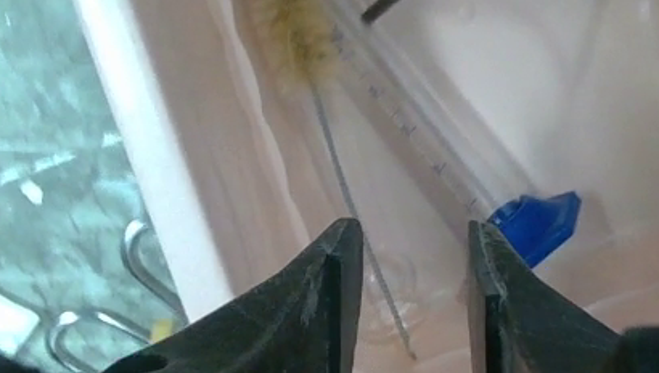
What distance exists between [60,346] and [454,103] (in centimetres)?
19.4

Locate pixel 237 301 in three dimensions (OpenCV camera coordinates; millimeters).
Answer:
(-12, 16, 102)

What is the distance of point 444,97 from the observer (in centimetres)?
29.2

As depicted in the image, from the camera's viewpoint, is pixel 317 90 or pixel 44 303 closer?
pixel 317 90

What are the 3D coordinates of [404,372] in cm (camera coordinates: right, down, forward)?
(3.0, 7.3, 27.8)

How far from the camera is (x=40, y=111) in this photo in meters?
0.298

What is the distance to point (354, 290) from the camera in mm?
150

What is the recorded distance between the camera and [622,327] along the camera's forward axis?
25.7 centimetres

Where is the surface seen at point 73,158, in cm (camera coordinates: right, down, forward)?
(-10.2, -1.2, 30.2)

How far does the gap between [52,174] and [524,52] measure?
202mm

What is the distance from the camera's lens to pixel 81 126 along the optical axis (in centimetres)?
29.9

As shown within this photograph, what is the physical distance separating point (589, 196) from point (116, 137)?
0.203 metres

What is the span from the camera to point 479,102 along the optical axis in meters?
0.293

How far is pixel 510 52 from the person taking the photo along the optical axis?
29.0cm

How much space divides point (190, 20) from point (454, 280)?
163mm

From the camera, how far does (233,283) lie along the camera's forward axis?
16.2cm

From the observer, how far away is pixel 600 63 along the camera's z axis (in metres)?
0.290

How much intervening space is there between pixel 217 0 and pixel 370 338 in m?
0.146

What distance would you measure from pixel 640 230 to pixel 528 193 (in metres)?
0.056
